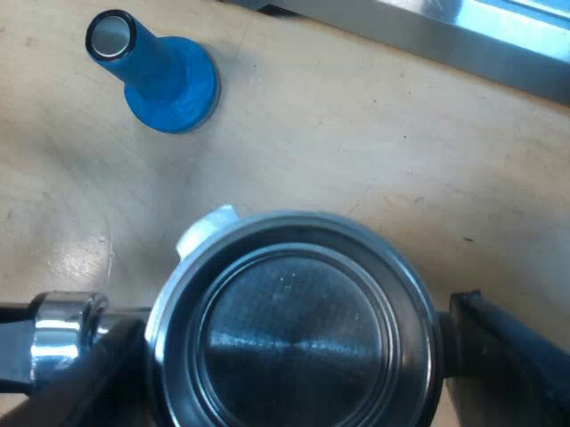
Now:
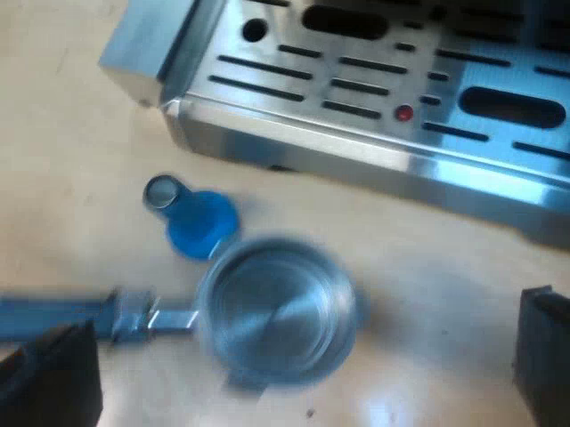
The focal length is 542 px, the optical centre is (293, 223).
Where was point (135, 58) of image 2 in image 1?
out of view
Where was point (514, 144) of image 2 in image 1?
out of view
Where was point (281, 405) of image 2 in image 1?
hidden
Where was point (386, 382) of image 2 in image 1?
hidden
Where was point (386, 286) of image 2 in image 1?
[407, 177]
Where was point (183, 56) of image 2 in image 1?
out of view
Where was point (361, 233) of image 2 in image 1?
[378, 106]
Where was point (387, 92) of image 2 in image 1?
out of view
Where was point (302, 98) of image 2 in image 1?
out of view
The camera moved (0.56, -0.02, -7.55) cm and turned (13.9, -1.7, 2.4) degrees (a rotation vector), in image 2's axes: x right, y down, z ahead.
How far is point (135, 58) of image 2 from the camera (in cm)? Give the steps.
Same point in image 1: out of view, so can't triangulate
Estimated depth ≈ 37.6 cm
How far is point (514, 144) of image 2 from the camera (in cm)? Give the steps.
Same point in image 1: out of view, so can't triangulate
Estimated depth ≈ 29.1 cm
